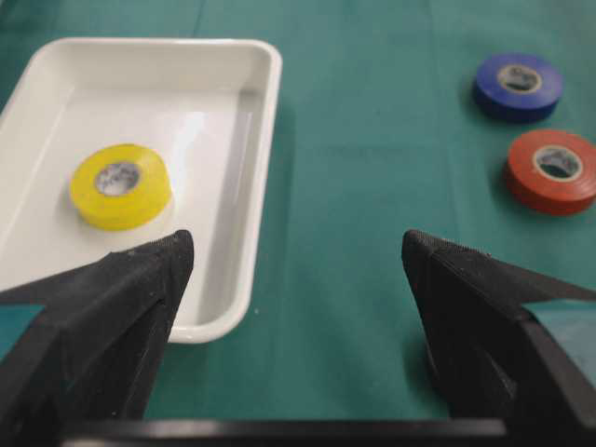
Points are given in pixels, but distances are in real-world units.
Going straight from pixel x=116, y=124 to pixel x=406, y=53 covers 28.6 cm.
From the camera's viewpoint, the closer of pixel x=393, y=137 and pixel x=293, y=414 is pixel x=293, y=414.
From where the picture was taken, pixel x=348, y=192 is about 47.9 cm away.
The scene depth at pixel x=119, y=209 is 45.2 cm.
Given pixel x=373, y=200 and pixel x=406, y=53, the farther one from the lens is pixel x=406, y=53.
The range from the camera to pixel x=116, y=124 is 53.7 cm.
